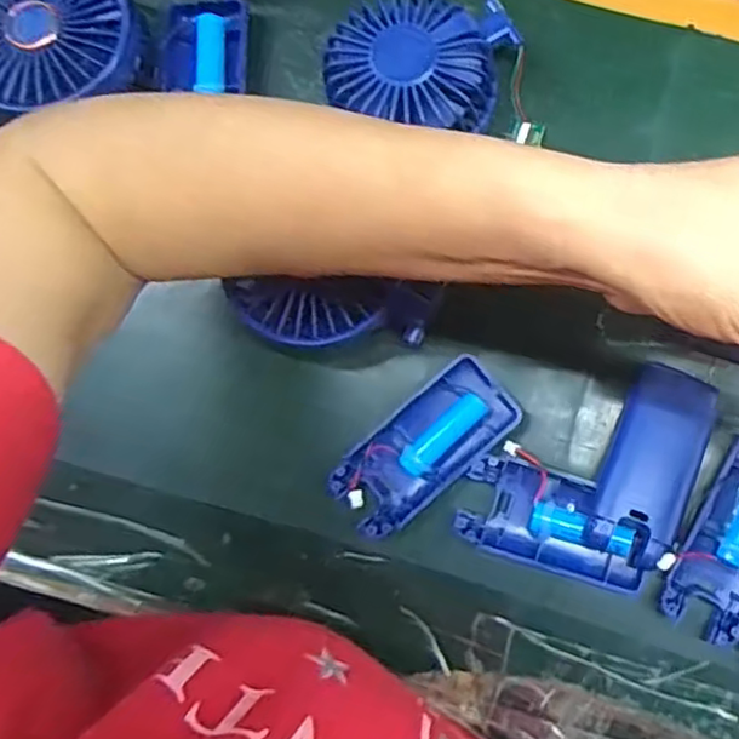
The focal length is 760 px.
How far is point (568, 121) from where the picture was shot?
0.385 metres

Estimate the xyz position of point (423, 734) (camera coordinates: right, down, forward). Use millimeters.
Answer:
(27, 143, 320)

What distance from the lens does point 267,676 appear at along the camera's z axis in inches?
11.45

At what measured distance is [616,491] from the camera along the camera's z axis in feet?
1.130

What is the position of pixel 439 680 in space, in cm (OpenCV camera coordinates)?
(3.9, 14.6, 38.0)

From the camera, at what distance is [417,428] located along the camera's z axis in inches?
15.23

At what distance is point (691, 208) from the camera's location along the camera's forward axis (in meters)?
0.199

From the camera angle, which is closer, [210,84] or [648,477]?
[648,477]

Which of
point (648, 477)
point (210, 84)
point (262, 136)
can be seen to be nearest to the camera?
point (262, 136)

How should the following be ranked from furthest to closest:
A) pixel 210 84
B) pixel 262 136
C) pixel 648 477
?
1. pixel 210 84
2. pixel 648 477
3. pixel 262 136

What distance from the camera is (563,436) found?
377 mm

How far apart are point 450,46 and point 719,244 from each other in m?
0.221

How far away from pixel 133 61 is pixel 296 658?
0.986 feet

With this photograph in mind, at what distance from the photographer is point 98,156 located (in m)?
0.274

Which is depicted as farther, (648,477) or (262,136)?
(648,477)

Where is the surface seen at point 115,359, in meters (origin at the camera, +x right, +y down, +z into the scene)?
(-0.114, -0.008, 0.420)

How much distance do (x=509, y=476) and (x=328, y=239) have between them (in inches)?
6.10

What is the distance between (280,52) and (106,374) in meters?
0.191

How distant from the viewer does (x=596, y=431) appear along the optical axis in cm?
37.0

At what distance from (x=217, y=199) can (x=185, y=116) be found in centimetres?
2.9

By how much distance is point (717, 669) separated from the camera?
1.124 ft

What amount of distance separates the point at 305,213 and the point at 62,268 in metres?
0.076
